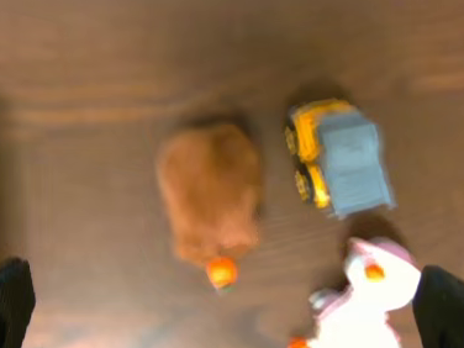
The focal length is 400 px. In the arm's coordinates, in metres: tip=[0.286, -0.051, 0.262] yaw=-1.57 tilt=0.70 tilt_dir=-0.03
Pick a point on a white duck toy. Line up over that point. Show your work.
White duck toy: pixel (357, 336)
Where the gripper would land: (209, 269)
Offset right in the image ≈ 0.118 m
Offset up in the image ≈ -0.050 m
Image right, in the arm's axes = (cos(yaw), sin(yaw)) = (cos(-1.57), sin(-1.57)) = (0.001, -1.000)
Image up, in the arm's axes = (-sin(yaw), cos(yaw)) = (1.000, 0.001)
Move = offset right × image right + offset up × image up = 0.118 × (0.001, -1.000) + (-0.050) × (1.000, 0.001) = (-0.050, -0.118) m
New position = tip + move = (0.286, -0.051) + (-0.050, -0.118) = (0.236, -0.169) m
Distance to move = √((-0.050)² + (-0.118)²) = 0.128 m
Lined up already (within 0.02 m)? 0.128 ≥ 0.02, so no
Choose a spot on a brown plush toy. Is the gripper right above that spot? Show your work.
Brown plush toy: pixel (209, 161)
Where the gripper would land: (209, 269)
Offset right in the image ≈ -0.001 m
Offset up in the image ≈ 0.077 m
Image right, in the arm's axes = (cos(yaw), sin(yaw)) = (cos(-1.57), sin(-1.57)) = (0.001, -1.000)
Image up, in the arm's axes = (-sin(yaw), cos(yaw)) = (1.000, 0.001)
Move = offset right × image right + offset up × image up = -0.001 × (0.001, -1.000) + 0.077 × (1.000, 0.001) = (0.077, 0.001) m
New position = tip + move = (0.286, -0.051) + (0.077, 0.001) = (0.363, -0.050) m
Distance to move = √(0.077² + 0.001²) = 0.077 m
Lined up (within 0.02 m)? 0.077 ≥ 0.02, so no
